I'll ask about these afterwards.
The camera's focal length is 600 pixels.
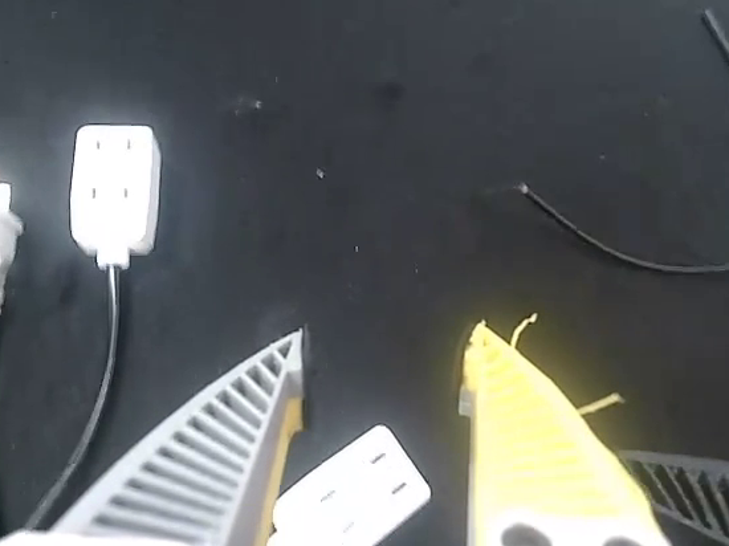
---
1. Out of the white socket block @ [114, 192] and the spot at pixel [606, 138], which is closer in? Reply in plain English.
The white socket block @ [114, 192] is nearer the lens.
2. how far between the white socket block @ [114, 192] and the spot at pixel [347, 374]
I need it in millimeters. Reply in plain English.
It's about 123 mm.
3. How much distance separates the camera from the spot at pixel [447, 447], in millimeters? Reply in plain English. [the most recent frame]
Close to 235 mm.
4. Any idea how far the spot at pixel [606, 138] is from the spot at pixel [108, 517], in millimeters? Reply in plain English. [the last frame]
I'd say 304 mm.
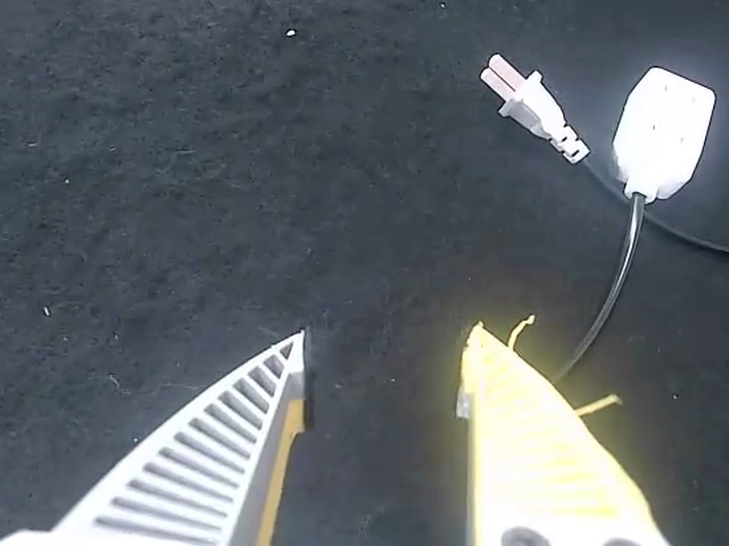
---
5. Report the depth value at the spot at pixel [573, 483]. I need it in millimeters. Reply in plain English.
Depth: 87 mm.
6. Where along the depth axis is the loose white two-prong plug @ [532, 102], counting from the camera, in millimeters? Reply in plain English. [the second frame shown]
Somewhere near 247 mm.
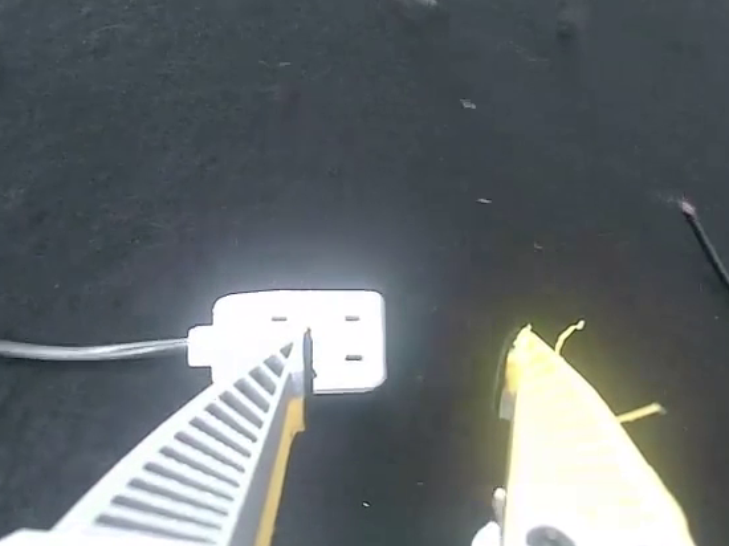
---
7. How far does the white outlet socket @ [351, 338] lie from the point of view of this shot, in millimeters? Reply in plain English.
About 186 mm from the camera.
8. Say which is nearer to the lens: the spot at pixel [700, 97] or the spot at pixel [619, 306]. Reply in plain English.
That would be the spot at pixel [619, 306].
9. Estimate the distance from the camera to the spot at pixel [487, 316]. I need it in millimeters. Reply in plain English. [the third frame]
Its depth is about 222 mm.
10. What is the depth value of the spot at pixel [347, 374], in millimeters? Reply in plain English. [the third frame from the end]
245 mm.
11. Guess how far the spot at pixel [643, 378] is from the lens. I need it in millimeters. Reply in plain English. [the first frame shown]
It's roughly 256 mm from the lens.
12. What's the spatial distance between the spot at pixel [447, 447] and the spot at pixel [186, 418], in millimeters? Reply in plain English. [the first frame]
That's roughly 155 mm.
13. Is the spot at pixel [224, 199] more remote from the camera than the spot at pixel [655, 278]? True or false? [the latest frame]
false
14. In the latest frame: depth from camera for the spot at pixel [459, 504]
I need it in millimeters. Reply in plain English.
Around 198 mm.
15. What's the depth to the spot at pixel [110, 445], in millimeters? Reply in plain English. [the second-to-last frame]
The spot at pixel [110, 445] sits about 185 mm away.
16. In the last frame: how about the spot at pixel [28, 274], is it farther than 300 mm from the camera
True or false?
false
